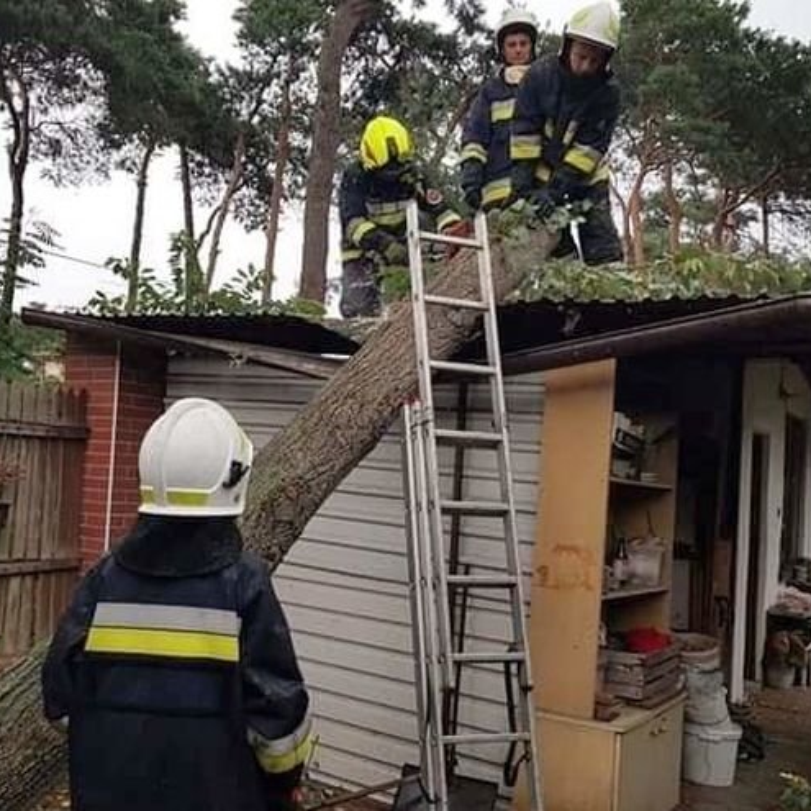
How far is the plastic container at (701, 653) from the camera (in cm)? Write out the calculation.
Endpoints: (679, 651), (721, 651)
True size ≈ 22.7 cm
Apparent size = 721 - 679 = 42 px
Focal length ≈ 940 px
Depth = focal length · true size / apparent size = 940 · 22.7 / 42 = 508.0 cm
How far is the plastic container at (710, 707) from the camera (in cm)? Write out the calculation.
Endpoints: (685, 705), (727, 705)
True size ≈ 22.2 cm
Apparent size = 727 - 685 = 42 px
Depth = focal length · true size / apparent size = 940 · 22.2 / 42 = 496.9 cm
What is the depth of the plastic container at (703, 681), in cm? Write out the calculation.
Endpoints: (684, 683), (724, 683)
True size ≈ 21.3 cm
Apparent size = 724 - 684 = 40 px
Depth = focal length · true size / apparent size = 940 · 21.3 / 40 = 500.6 cm
